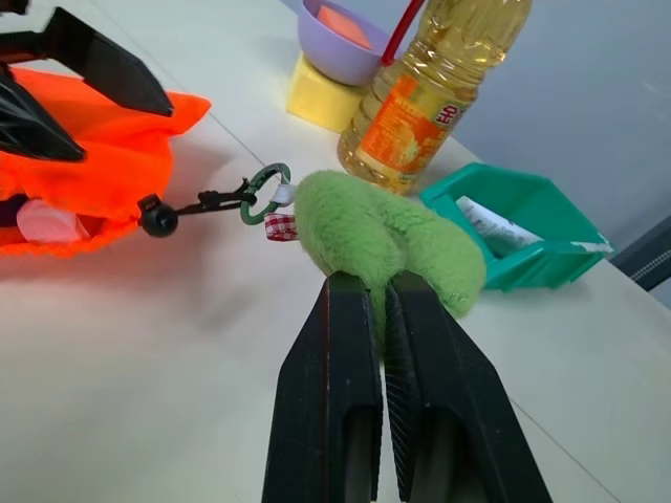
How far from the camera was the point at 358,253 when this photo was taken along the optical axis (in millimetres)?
90

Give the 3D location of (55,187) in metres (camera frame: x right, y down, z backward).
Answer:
(-0.135, -0.031, -0.199)

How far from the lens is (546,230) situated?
47.9 cm

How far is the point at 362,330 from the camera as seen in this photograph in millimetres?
70

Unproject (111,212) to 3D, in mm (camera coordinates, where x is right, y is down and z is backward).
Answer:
(-113, -20, -211)

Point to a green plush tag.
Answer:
[390,234]

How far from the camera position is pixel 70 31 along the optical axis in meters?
0.21

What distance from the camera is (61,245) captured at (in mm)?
217

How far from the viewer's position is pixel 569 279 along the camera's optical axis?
1.433ft

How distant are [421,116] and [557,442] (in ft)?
0.97

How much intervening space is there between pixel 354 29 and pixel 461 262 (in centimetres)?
46.3

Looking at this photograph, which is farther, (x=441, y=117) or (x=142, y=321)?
(x=441, y=117)

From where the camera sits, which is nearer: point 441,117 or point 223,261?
point 223,261

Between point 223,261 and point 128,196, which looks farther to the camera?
point 223,261

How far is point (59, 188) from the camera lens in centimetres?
20.0

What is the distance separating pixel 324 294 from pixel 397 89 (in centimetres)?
35.1

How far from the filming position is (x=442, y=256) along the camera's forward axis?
10.7 cm

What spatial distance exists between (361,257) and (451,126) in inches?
14.19
